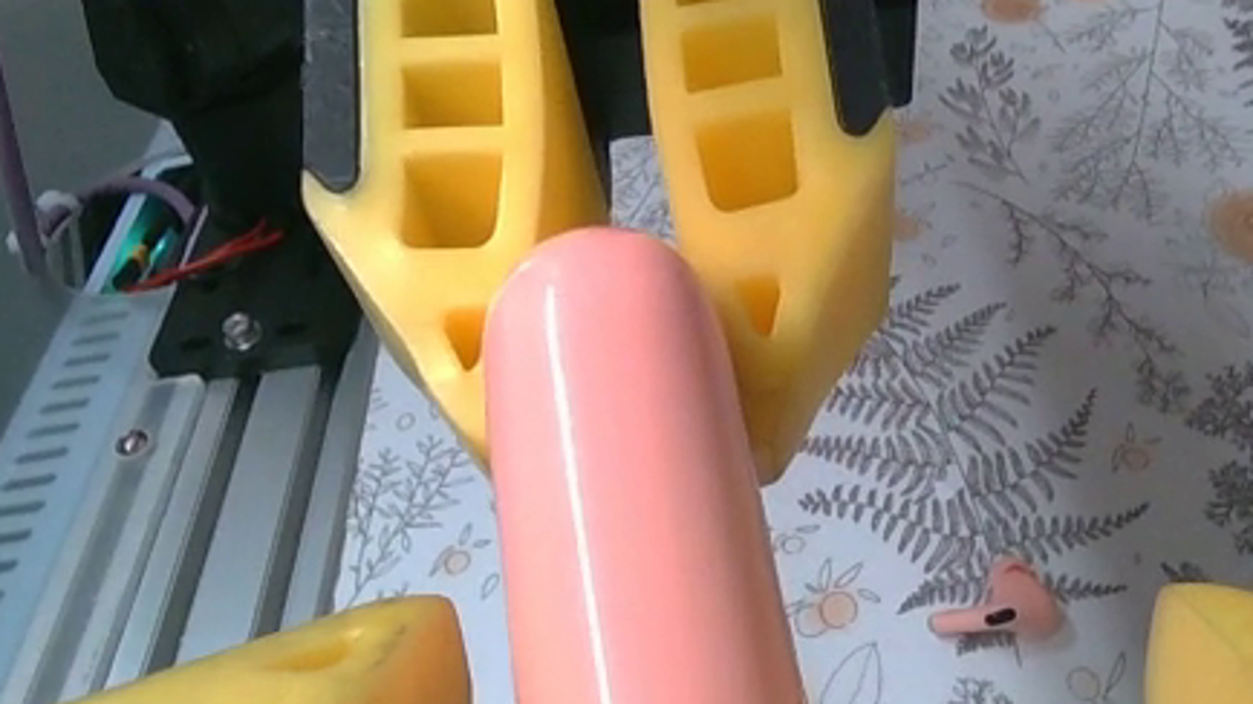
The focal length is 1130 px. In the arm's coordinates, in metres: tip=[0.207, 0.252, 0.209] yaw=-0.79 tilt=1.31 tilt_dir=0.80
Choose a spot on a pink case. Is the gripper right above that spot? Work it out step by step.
Pink case: at (659, 693)
Where the gripper would land: (808, 644)
Error right in the image ≈ -0.011 m
Error up in the image ≈ -0.008 m
Image right, in the arm's axes = (cos(yaw), sin(yaw)) = (cos(-0.79), sin(-0.79)) = (0.704, -0.710)
Image up, in the arm's axes = (-sin(yaw), cos(yaw)) = (0.710, 0.704)
Move = error right × image right + error up × image up = -0.011 × (0.704, -0.710) + (-0.008) × (0.710, 0.704) = (-0.013, 0.002) m
Goal = tip + move = (0.207, 0.252) + (-0.013, 0.002) = (0.194, 0.254) m
Length of the move = √((-0.013)² + 0.002²) = 0.013 m
Lined up (within 0.02 m)? 0.013 < 0.02, so yes
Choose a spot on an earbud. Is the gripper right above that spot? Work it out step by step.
Earbud: at (1020, 607)
Where the gripper would land: (808, 644)
Error right in the image ≈ 0.045 m
Error up in the image ≈ 0.108 m
Image right, in the arm's axes = (cos(yaw), sin(yaw)) = (cos(-0.79), sin(-0.79)) = (0.704, -0.710)
Image up, in the arm's axes = (-sin(yaw), cos(yaw)) = (0.710, 0.704)
Move = error right × image right + error up × image up = 0.045 × (0.704, -0.710) + 0.108 × (0.710, 0.704) = (0.108, 0.044) m
Goal = tip + move = (0.207, 0.252) + (0.108, 0.044) = (0.315, 0.296) m
Length of the move = √(0.108² + 0.044²) = 0.117 m
Lined up (within 0.02 m)? 0.117 ≥ 0.02, so no
